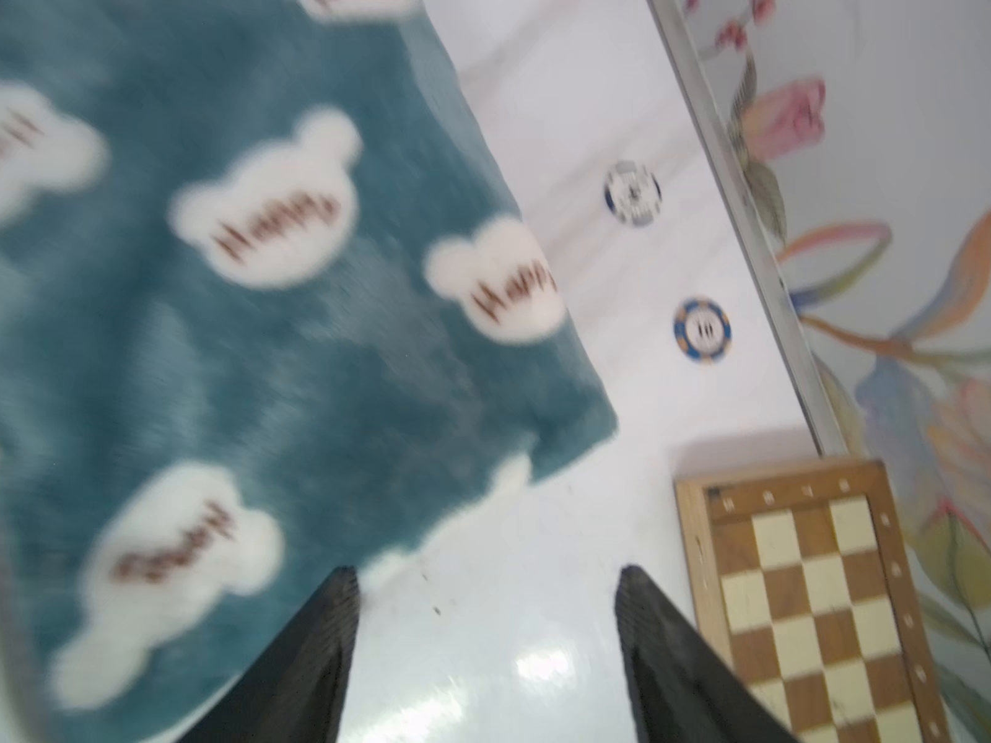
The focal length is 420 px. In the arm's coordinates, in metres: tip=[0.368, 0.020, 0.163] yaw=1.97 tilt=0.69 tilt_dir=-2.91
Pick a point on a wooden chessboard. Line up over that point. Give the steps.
Wooden chessboard: at (805, 579)
Spot straight below the gripper: (452, 510)
Gap right in the image ≈ 0.195 m
Gap up in the image ≈ -0.032 m
Image right, in the arm's axes = (cos(yaw), sin(yaw)) = (cos(1.97), sin(1.97)) = (-0.389, 0.921)
Image up, in the arm's axes = (-sin(yaw), cos(yaw)) = (-0.921, -0.389)
Move = gap right * image right + gap up * image up = 0.195 * (-0.389, 0.921) + (-0.032) * (-0.921, -0.389) = (-0.046, 0.192) m
New position = tip + move = (0.368, 0.020) + (-0.046, 0.192) = (0.322, 0.212) m
Distance to move = sqrt((-0.046)^2 + 0.192^2) = 0.197 m
Lined up to begin with (within 0.02 m)? 0.197 >= 0.02, so no
